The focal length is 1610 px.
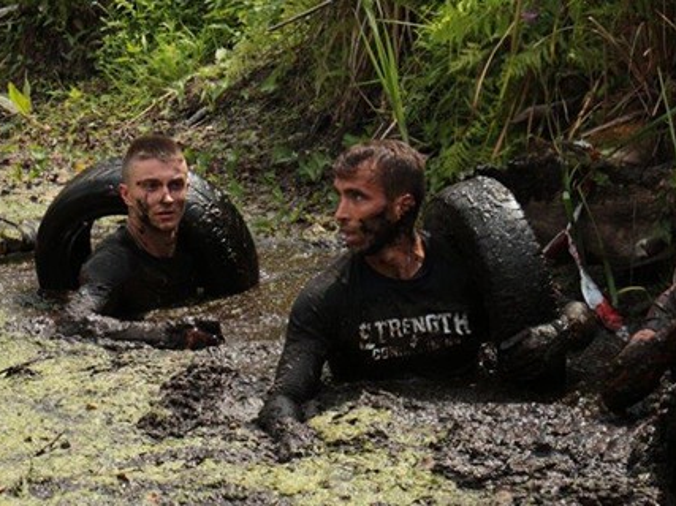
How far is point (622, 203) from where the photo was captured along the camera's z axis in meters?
6.51

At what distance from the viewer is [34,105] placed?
36.5 ft

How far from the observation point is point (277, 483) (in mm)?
4572

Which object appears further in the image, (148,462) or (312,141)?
(312,141)

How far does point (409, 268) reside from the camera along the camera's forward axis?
219 inches

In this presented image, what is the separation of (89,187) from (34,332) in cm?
96

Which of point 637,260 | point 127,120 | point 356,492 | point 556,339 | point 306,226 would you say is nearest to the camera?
point 356,492

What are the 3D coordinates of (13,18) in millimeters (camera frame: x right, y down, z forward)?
(-2394, -1736, 11786)

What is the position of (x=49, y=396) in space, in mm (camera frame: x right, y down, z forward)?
(-994, 495, 5521)

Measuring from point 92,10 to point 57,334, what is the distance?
214 inches

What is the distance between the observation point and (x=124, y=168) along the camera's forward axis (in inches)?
279

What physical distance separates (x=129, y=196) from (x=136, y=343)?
977mm

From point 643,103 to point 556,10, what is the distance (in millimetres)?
634

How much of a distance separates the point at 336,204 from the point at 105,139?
2.39 metres

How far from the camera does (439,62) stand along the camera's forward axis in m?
7.94

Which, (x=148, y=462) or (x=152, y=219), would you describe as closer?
(x=148, y=462)

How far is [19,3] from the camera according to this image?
1175cm

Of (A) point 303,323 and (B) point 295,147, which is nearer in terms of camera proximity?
(A) point 303,323

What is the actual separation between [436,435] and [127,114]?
588 cm

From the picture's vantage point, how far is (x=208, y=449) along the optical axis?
15.9 ft

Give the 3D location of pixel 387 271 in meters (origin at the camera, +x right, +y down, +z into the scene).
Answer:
(0.17, 0.06, 5.56)

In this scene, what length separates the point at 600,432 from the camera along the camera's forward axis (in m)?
4.93

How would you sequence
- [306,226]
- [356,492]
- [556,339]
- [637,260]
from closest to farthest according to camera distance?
[356,492]
[556,339]
[637,260]
[306,226]
